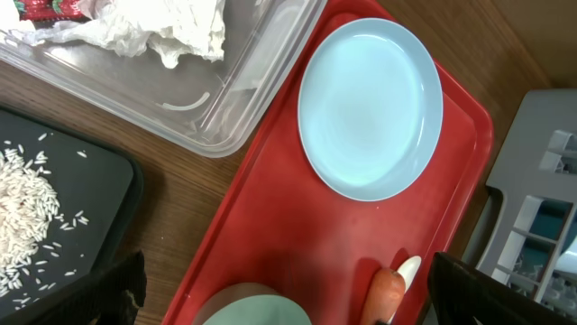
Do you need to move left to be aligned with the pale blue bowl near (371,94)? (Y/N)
N

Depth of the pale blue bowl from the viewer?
The camera is 0.317 m from the pale blue bowl.

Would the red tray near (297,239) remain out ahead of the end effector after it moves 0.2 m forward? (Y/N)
N

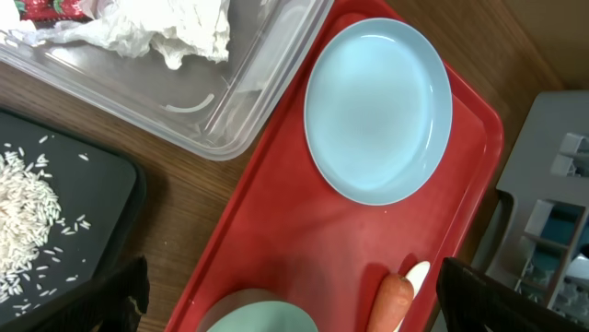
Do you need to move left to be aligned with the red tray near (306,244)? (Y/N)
N

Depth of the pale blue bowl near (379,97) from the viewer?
The camera is 0.317 m from the pale blue bowl near (379,97).

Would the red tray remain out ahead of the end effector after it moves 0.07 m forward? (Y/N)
Y

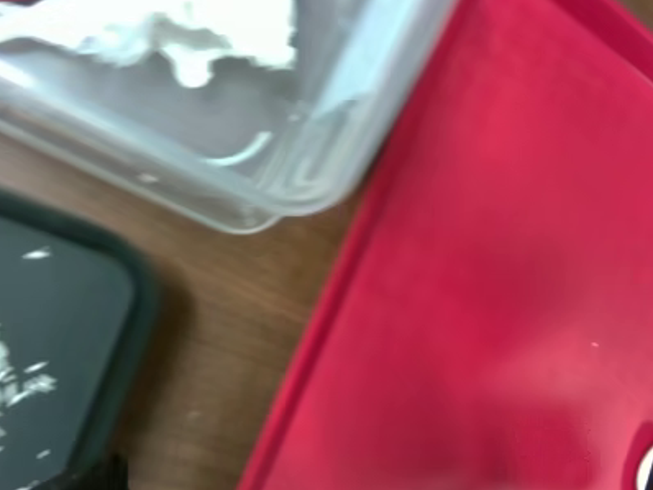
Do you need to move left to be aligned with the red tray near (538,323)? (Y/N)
N

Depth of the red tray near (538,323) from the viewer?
The camera is 0.310 m from the red tray near (538,323).

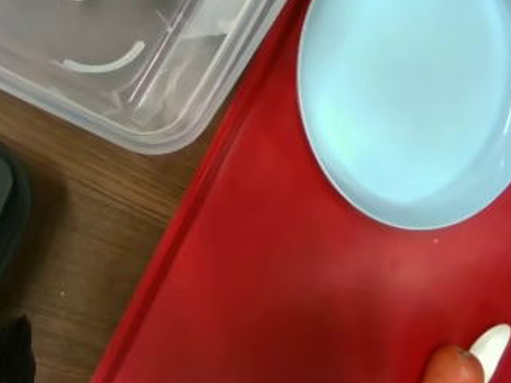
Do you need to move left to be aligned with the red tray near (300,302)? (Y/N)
N

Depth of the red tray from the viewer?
The camera is 0.307 m from the red tray.

